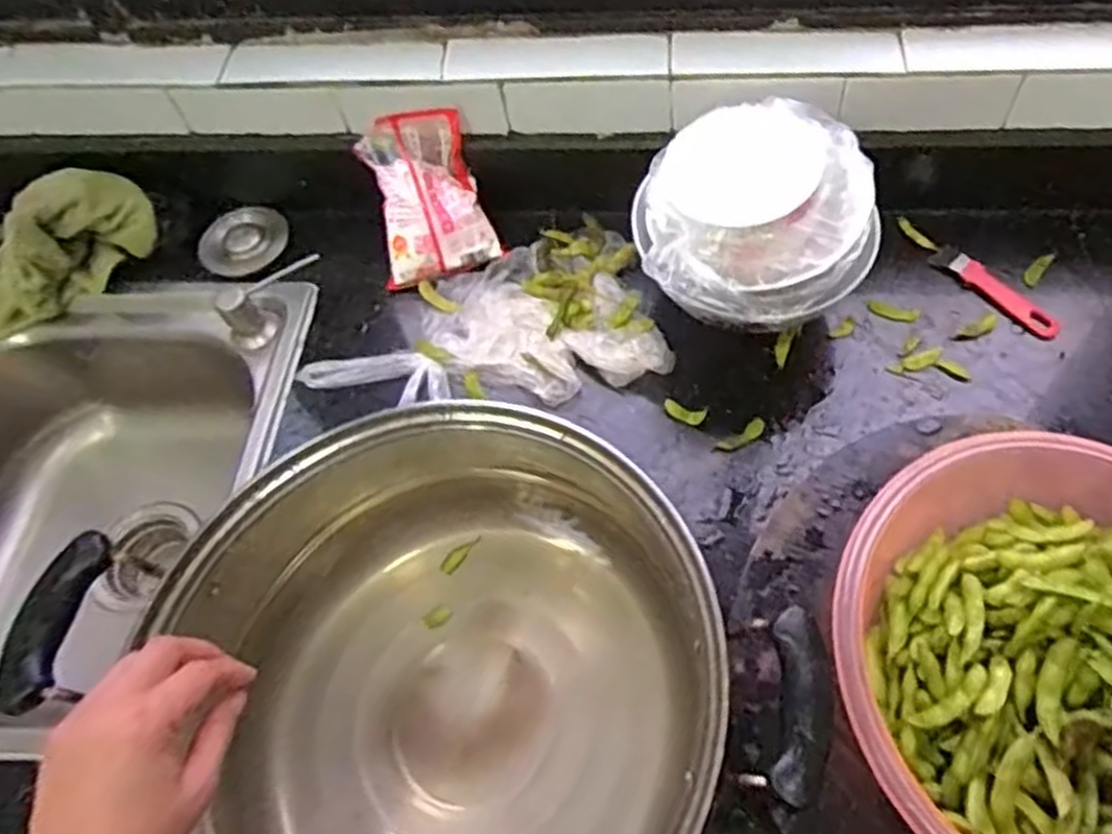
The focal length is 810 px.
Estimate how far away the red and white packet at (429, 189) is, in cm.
75.5
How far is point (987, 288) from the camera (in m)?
0.741
